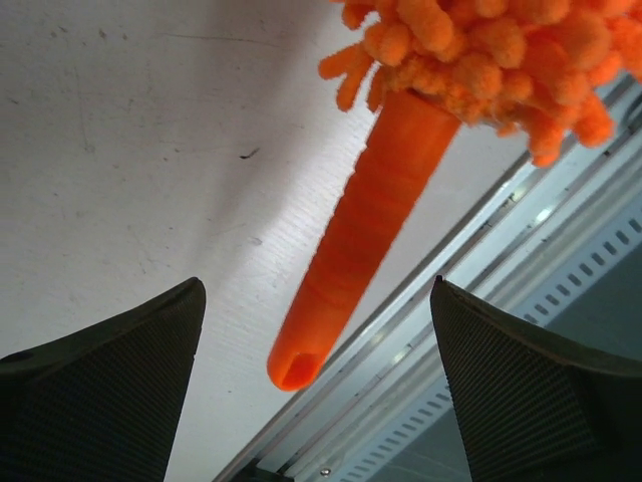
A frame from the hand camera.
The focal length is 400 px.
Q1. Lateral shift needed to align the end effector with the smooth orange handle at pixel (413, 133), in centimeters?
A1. right by 2.8

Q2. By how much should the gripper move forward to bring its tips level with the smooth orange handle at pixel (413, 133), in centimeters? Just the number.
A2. 1.1

